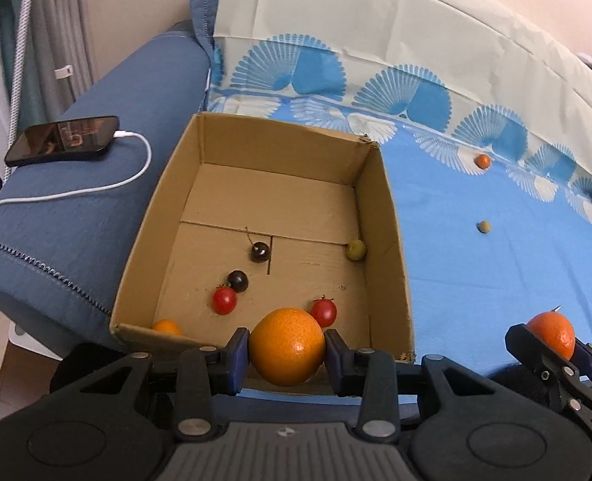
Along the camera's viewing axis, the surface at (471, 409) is 58 mm out.
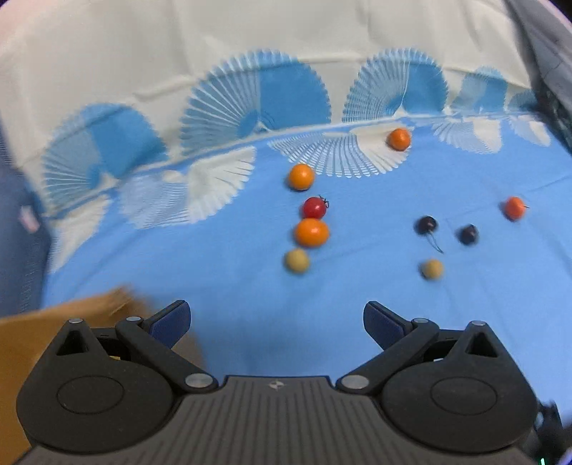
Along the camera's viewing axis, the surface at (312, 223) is 318 mm out.
